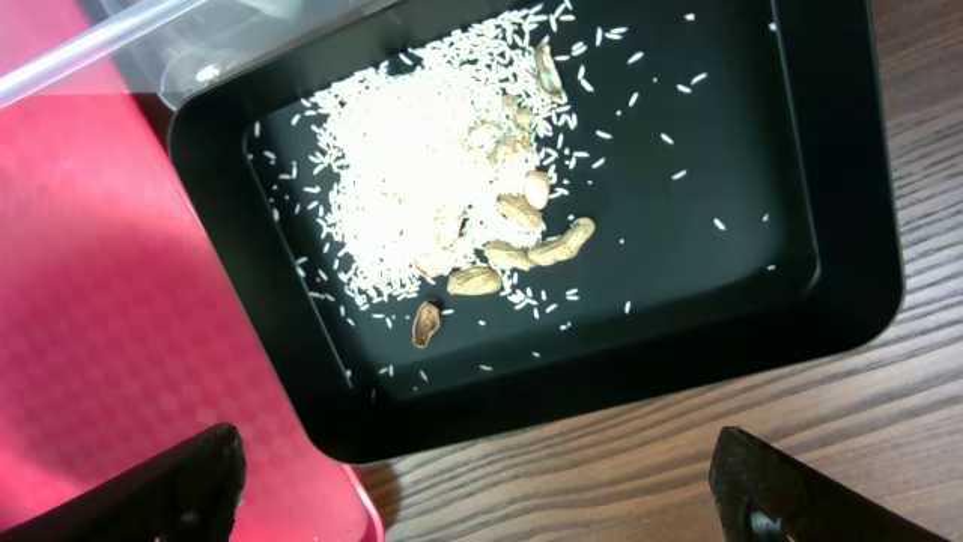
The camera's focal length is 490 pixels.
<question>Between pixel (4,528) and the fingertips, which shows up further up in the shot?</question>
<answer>The fingertips.</answer>
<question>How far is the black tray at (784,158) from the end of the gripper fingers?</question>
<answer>Roughly 19.9 centimetres.</answer>
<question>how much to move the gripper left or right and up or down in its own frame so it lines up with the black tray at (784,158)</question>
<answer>Right 13.5 centimetres; up 2.7 centimetres.</answer>
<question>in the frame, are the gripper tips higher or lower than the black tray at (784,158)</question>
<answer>Lower.</answer>
